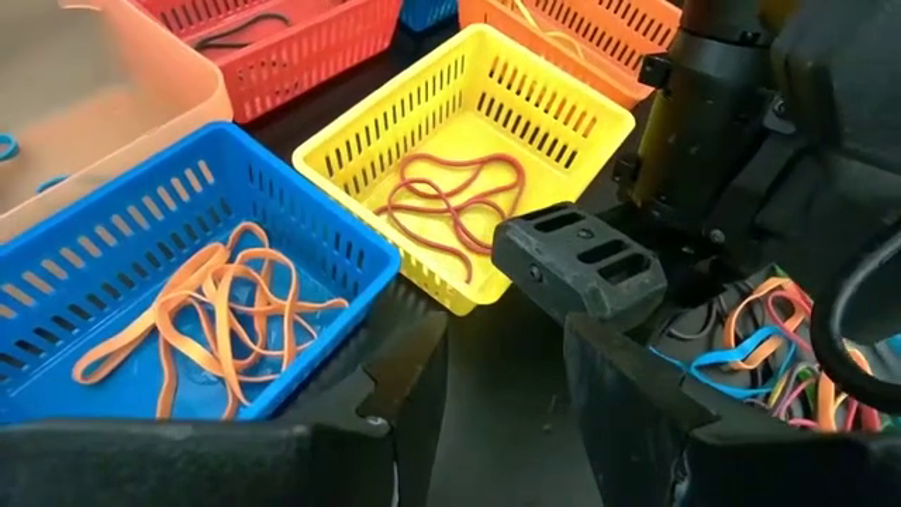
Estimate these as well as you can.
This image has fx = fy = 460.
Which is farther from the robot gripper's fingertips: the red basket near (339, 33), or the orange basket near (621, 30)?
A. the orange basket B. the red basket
A
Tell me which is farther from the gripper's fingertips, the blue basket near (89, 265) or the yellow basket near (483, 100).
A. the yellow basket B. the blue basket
A
